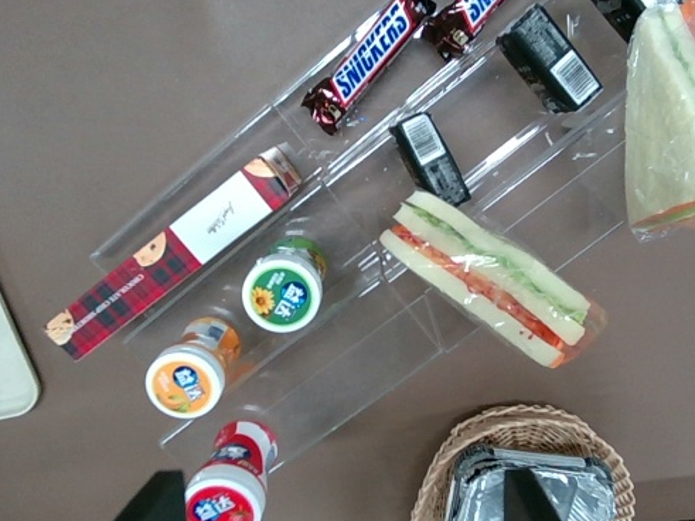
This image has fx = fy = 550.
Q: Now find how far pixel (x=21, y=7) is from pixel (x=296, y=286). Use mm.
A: 374
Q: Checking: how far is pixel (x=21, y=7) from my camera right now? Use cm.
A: 51.7
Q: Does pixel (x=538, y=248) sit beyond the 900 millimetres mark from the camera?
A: No.
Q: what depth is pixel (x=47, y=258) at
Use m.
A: 0.569
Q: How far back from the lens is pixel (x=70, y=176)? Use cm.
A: 54.9
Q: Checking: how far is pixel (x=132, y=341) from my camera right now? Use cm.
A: 57.9
